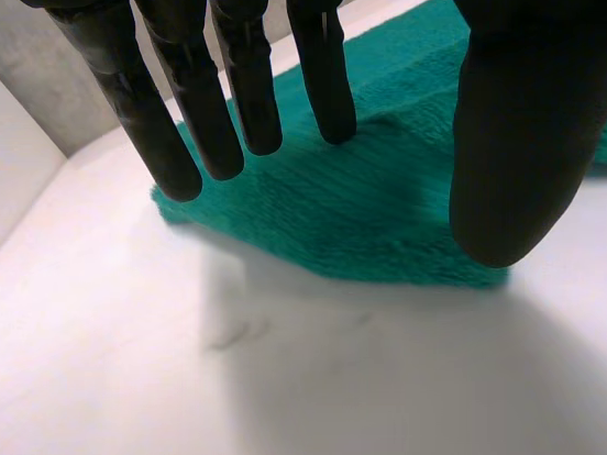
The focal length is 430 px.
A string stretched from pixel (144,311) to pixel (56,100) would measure 56.5 centimeters.
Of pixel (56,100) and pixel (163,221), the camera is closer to pixel (163,221).
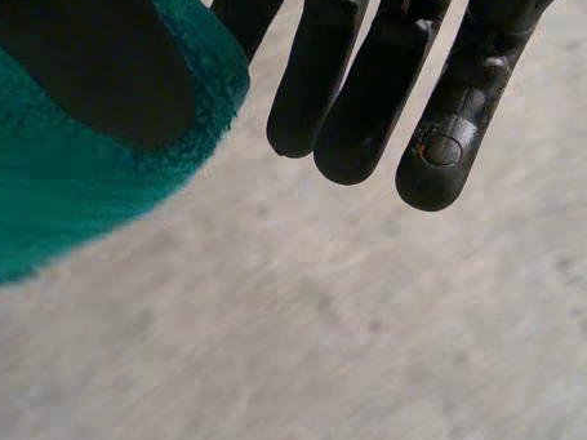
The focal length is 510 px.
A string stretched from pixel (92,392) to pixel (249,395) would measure 15.9 centimeters.
